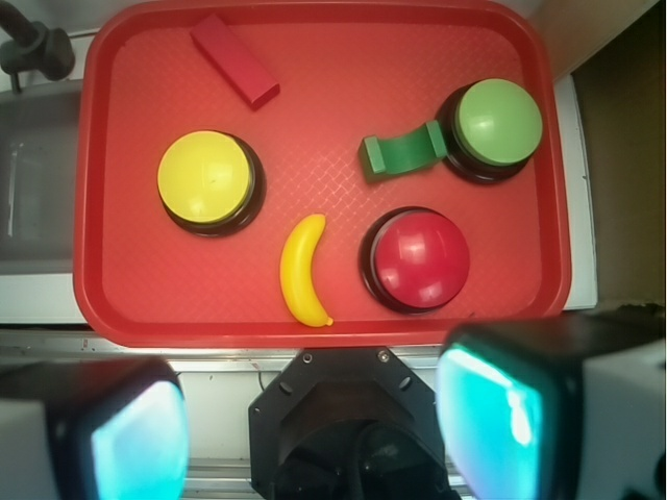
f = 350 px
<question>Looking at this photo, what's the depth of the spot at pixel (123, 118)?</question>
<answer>28.7 centimetres</answer>
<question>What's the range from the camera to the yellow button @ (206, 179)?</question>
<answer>25.1 centimetres</answer>
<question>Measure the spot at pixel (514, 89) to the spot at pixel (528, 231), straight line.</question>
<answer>11.8 centimetres</answer>
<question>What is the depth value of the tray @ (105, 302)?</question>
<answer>27.6 centimetres</answer>
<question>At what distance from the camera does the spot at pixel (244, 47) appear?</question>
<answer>27.8 centimetres</answer>
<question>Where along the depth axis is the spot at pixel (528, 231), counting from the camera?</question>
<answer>28.8 centimetres</answer>
